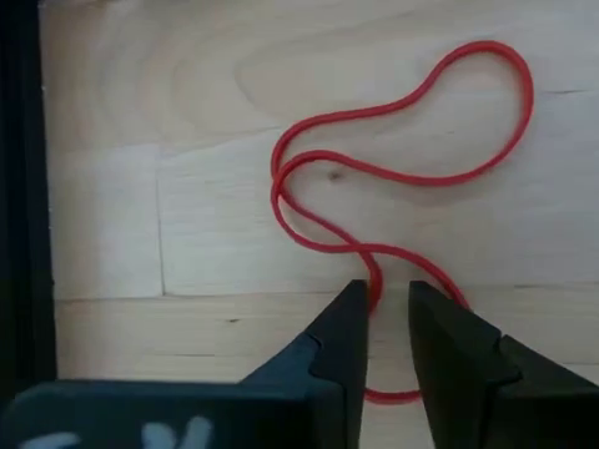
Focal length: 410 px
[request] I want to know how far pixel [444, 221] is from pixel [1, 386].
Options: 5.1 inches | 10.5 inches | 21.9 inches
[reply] 5.1 inches
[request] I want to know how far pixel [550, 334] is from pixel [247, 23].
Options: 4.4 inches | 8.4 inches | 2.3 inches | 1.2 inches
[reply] 4.4 inches
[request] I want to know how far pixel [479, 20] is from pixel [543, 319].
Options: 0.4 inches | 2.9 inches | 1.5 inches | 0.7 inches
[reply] 2.9 inches
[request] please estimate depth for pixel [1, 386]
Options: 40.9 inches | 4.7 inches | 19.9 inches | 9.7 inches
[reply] 4.7 inches
